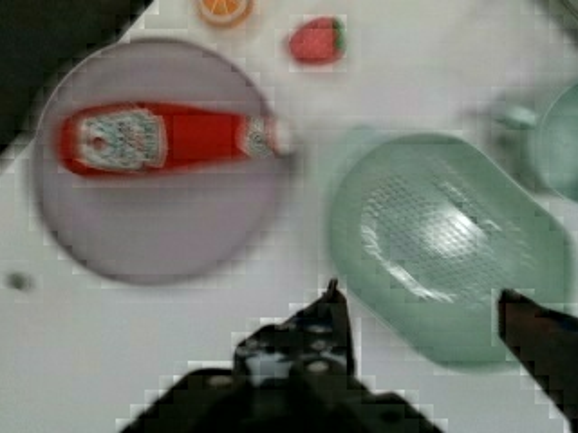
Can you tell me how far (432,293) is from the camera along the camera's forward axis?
0.565 m

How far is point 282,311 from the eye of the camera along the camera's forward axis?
23.05 inches

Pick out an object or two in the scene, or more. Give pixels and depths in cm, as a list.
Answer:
- strainer (450,244): 56.7 cm

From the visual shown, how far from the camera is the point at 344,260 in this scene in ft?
1.859

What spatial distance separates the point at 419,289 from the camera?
0.566 m

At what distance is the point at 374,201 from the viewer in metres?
0.572

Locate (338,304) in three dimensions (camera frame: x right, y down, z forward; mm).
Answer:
(13, 23, 147)

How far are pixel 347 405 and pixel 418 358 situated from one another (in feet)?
1.700

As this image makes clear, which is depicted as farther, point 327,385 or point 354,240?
point 354,240

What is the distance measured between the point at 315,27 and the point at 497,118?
212 mm

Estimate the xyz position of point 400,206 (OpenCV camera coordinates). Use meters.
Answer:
(0.115, -0.010, 0.570)

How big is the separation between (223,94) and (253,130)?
0.215ft

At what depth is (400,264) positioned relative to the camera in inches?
22.40

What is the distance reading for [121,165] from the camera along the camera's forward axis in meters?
0.545

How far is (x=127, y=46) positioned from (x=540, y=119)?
431 mm

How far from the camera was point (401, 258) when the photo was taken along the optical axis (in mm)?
569
